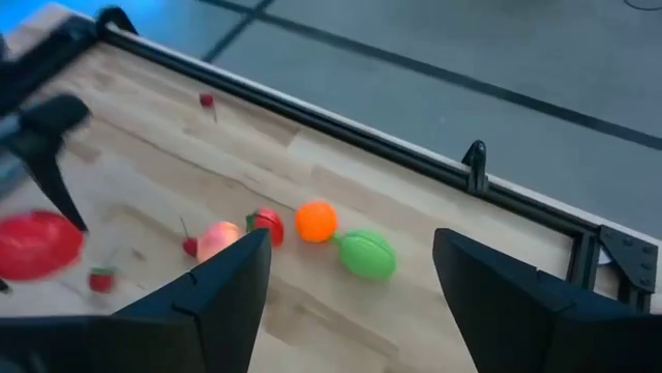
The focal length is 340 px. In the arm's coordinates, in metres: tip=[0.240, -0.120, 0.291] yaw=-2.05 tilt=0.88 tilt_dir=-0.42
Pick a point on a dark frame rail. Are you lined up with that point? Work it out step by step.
Dark frame rail: pixel (341, 131)
Where the gripper would land if lowered straight down: (359, 338)
Gap right in the picture ≈ -0.014 m
Gap up in the picture ≈ 0.278 m
Picture right, in the arm's axes = (cos(yaw), sin(yaw)) = (cos(-2.05), sin(-2.05)) = (-0.461, -0.887)
Picture up, in the arm's axes = (-sin(yaw), cos(yaw)) = (0.887, -0.461)
Move = gap right × picture right + gap up × picture up = -0.014 × (-0.461, -0.887) + 0.278 × (0.887, -0.461) = (0.253, -0.116) m
New position = tip + move = (0.240, -0.120) + (0.253, -0.116) = (0.493, -0.236) m
Length of the move = √(0.253² + (-0.116)²) = 0.278 m
Lined up (within 0.02 m)? 0.278 ≥ 0.02, so no
